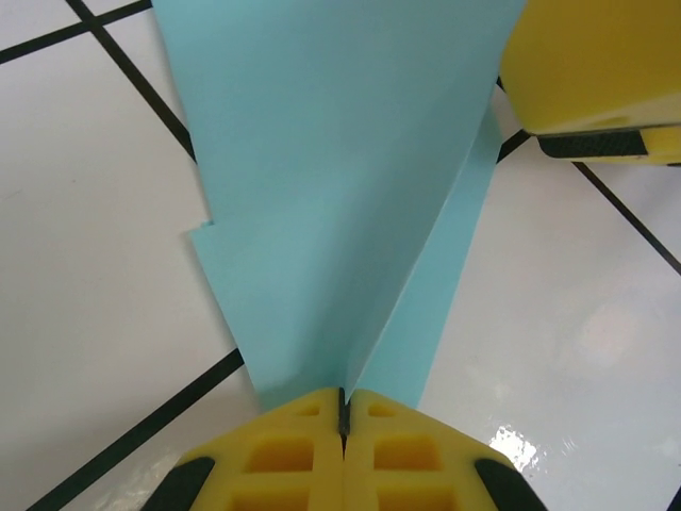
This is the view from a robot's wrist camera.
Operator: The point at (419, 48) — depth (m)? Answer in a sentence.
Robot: The point at (419, 48) appears at a camera distance of 0.141 m.
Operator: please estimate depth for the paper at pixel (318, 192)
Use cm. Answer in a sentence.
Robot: The z-distance from the camera to the paper at pixel (318, 192) is 11.4 cm.
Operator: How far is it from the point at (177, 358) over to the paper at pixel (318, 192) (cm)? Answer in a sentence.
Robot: The actual distance between the point at (177, 358) and the paper at pixel (318, 192) is close to 5.5 cm.
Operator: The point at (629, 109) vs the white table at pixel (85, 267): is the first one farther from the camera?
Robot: No.
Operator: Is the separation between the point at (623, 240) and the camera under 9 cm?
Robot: No.
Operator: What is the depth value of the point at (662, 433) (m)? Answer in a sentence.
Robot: From the lens, the point at (662, 433) is about 0.113 m away.
